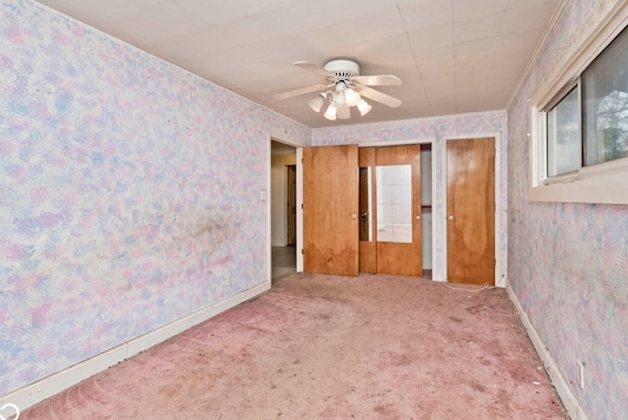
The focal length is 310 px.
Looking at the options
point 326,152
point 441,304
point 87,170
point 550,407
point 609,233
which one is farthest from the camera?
point 326,152

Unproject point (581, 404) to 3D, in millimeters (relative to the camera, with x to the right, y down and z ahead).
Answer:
(1368, 985, 1533)

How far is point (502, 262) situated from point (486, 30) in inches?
122

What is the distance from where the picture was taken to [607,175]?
1.34 meters

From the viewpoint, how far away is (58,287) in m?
2.03

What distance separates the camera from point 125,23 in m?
2.06

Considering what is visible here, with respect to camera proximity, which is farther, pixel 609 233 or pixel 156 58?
pixel 156 58

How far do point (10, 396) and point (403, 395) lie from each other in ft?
7.38

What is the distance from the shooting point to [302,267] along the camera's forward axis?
16.4ft

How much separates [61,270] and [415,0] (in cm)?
274

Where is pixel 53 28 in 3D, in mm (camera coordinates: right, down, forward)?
(-1611, -1129, 1942)

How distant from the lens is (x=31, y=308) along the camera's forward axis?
6.30 feet

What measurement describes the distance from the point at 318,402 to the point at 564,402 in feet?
4.63

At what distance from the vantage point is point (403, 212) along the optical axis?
461 cm

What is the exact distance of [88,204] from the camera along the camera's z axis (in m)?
2.17

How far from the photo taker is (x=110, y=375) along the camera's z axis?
2.23 m

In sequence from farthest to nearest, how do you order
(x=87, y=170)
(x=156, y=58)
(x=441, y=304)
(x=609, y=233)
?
(x=441, y=304) > (x=156, y=58) > (x=87, y=170) > (x=609, y=233)

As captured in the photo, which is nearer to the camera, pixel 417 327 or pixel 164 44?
pixel 164 44

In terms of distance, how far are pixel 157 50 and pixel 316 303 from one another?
2895 millimetres

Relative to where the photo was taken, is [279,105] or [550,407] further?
[279,105]

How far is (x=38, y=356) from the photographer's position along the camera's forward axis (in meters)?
1.96

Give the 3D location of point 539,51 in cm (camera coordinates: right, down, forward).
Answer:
(176, -124, 223)

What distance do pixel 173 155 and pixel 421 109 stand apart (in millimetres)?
2981
